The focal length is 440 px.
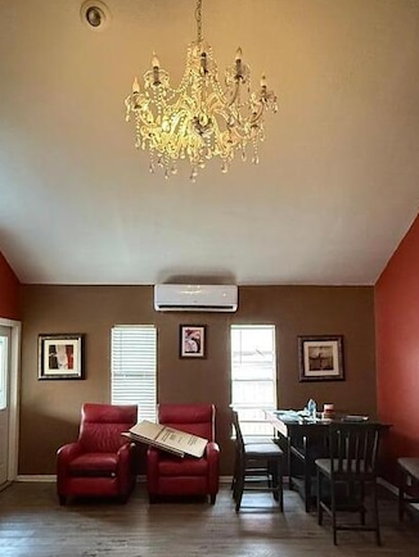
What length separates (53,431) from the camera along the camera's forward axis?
5.48 m

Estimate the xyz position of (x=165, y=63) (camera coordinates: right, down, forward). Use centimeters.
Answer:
(-34, -160, 358)

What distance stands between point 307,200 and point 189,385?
2.76 metres

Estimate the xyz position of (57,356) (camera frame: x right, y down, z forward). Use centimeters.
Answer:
(-202, 106, 568)

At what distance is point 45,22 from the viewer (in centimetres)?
333

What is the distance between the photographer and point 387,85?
12.2ft

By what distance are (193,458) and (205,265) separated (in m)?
2.38

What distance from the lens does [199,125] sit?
2.52m

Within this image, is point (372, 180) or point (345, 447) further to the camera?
point (372, 180)

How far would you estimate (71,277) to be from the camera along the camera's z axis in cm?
578

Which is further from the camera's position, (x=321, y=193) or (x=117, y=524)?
(x=321, y=193)

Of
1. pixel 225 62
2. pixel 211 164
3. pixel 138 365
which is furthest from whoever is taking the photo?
pixel 138 365

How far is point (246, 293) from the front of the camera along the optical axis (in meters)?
5.96

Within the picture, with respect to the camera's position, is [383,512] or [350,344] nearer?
[383,512]

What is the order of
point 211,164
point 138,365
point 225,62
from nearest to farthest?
point 225,62
point 211,164
point 138,365

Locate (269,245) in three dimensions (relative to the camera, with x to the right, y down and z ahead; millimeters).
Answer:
(703, -343, 5312)

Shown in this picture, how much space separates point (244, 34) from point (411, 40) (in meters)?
1.21

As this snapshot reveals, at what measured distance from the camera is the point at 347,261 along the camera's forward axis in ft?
18.3

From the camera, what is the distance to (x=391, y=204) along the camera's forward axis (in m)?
4.76

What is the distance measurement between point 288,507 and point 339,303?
2781mm

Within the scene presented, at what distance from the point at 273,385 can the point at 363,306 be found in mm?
1642

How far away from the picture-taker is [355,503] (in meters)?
3.83

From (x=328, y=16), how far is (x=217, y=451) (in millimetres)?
4067
